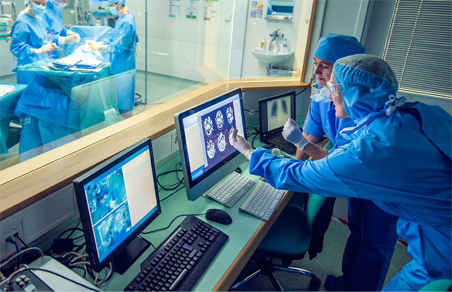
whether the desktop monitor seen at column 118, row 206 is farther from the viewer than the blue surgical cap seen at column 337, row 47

no

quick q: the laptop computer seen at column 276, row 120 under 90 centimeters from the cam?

no

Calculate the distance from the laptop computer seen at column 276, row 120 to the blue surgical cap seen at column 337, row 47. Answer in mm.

about 563 millimeters

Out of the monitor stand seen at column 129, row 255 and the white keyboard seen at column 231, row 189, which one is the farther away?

the white keyboard

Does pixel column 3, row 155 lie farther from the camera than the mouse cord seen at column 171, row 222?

yes

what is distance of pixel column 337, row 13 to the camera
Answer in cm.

about 268.1 centimeters

